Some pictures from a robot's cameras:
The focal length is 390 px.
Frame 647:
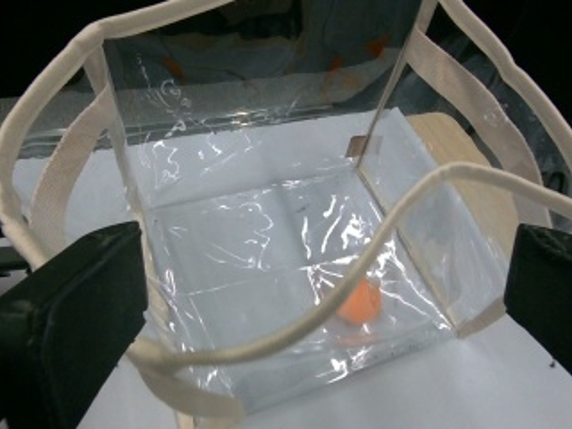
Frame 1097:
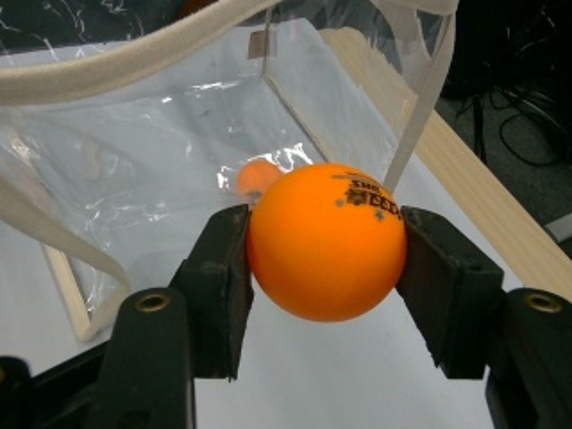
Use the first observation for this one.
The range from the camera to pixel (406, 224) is 404 mm.
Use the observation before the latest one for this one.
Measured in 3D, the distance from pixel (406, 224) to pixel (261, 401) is 224 mm.
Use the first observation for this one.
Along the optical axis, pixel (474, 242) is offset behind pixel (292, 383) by 103 mm.
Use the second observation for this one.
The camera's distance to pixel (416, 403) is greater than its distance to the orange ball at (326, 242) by 189 mm.
